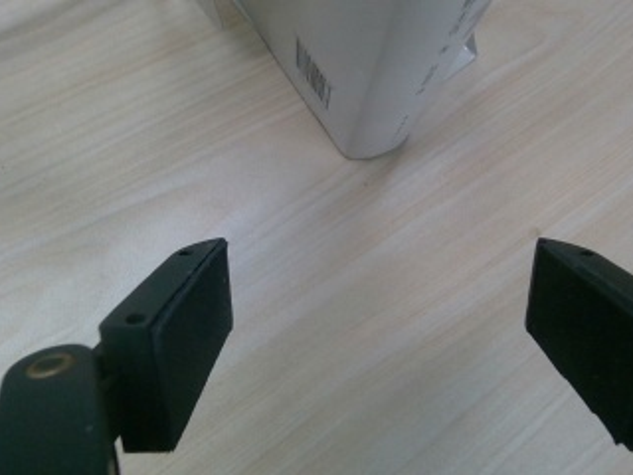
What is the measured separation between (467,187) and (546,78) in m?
0.082

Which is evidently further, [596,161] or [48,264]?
[596,161]

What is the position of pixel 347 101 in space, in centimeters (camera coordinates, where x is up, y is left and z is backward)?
(5.2, -1.2, -16.3)

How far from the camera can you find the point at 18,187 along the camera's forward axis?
0.621 feet

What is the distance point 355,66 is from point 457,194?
3.58 inches

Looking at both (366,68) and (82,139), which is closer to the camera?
(366,68)

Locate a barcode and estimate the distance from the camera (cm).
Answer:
(313,76), 17.9 cm

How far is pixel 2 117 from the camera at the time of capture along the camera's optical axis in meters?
0.196

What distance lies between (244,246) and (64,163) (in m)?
0.087

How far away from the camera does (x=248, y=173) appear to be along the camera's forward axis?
0.199 m

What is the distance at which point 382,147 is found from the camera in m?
0.195

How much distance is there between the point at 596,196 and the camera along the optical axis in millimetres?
211

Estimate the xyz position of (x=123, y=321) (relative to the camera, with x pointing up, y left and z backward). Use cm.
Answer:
(-1.3, 3.0, -6.8)

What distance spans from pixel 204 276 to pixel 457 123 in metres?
0.172

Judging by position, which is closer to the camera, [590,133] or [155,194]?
[155,194]

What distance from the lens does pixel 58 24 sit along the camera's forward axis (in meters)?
0.208

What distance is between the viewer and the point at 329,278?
19.1cm

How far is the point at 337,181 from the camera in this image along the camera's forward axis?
0.201 metres
